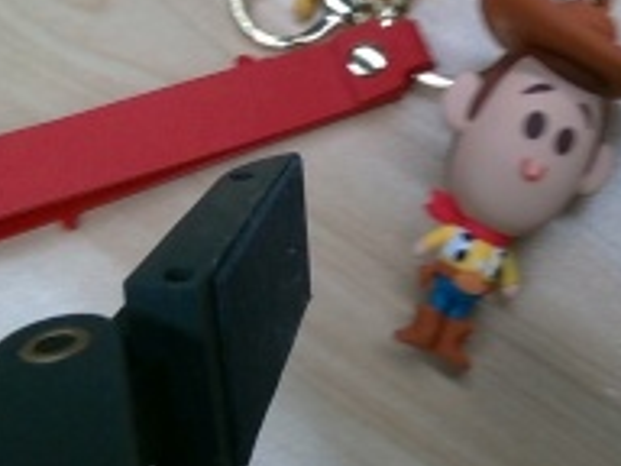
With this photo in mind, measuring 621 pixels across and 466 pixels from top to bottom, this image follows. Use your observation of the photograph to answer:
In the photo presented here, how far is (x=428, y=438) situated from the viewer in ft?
0.439

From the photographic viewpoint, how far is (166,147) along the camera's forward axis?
0.483 feet

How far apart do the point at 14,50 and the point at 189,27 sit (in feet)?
0.124

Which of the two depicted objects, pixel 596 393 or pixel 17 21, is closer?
pixel 596 393

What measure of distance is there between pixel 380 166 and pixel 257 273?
6.8 cm

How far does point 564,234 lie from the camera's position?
0.449 ft

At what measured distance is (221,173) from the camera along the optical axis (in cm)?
15.3

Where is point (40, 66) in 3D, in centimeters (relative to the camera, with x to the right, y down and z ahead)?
(-5.7, -3.6, 16.4)

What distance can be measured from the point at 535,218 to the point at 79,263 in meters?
0.091

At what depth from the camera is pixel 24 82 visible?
0.539ft

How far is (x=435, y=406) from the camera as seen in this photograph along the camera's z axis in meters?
0.135

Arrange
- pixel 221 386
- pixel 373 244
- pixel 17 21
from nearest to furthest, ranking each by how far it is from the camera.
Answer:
pixel 221 386 → pixel 373 244 → pixel 17 21

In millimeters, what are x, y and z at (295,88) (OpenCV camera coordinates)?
(-2, -30, 147)

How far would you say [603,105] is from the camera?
0.124 meters

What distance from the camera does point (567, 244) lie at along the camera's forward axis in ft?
0.448

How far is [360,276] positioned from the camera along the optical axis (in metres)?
0.143

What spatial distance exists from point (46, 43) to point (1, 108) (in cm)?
1.7

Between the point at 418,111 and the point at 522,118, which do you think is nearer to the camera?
the point at 522,118

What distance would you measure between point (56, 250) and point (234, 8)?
0.063m

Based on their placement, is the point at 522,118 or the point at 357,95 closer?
the point at 522,118

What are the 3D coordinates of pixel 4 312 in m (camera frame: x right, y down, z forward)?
(-0.058, 0.015, 0.154)

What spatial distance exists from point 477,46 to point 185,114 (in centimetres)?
6.3

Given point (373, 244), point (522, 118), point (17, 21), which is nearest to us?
point (522, 118)
